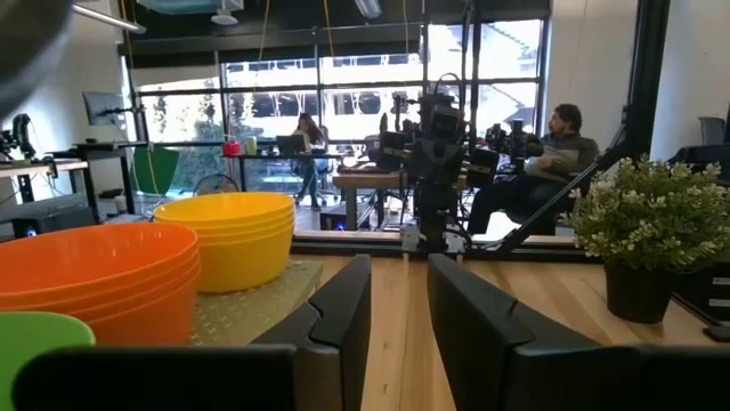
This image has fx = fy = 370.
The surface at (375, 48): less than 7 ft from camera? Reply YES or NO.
NO
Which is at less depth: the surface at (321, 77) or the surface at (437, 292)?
It's the surface at (437, 292).
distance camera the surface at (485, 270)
Close to 2.3 ft.
